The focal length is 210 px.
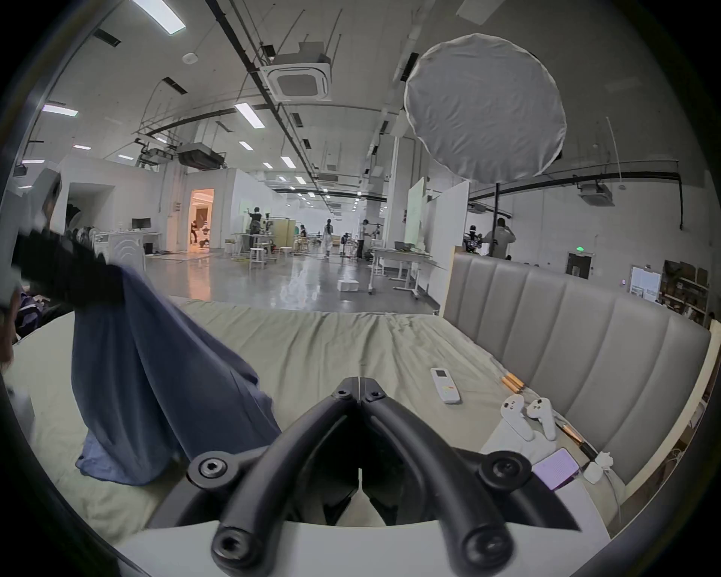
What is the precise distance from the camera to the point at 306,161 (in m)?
6.893

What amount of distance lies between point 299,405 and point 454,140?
1295 millimetres

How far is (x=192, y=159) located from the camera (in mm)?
4357

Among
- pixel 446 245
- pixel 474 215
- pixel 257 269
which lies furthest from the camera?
pixel 474 215

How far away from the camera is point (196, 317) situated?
2.324 feet

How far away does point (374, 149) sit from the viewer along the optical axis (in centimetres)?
626.7

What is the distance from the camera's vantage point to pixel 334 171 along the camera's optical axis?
7.367m

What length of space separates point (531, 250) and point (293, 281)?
27.619 feet

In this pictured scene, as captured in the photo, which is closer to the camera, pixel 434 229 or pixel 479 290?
pixel 479 290

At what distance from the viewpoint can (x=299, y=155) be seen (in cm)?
615.0

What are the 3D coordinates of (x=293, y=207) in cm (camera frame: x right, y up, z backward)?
(-243.9, 291.2, -708.1)

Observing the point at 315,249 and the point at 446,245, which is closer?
the point at 446,245

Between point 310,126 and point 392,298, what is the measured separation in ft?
21.358

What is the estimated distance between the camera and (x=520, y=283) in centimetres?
57.2

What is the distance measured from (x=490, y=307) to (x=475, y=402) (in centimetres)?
39.0

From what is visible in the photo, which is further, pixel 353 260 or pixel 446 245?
pixel 353 260

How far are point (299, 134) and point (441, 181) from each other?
17.306ft

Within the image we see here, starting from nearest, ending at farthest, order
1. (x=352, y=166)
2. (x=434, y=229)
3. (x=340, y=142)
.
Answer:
(x=434, y=229)
(x=340, y=142)
(x=352, y=166)

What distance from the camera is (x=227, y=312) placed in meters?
0.821

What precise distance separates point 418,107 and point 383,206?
22.150 ft

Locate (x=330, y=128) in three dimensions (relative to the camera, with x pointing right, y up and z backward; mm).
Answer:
(-1020, 5345, -5757)

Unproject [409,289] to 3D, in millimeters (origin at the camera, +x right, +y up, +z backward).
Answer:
(891, -10, -3846)

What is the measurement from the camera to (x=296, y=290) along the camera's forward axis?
3.159 meters
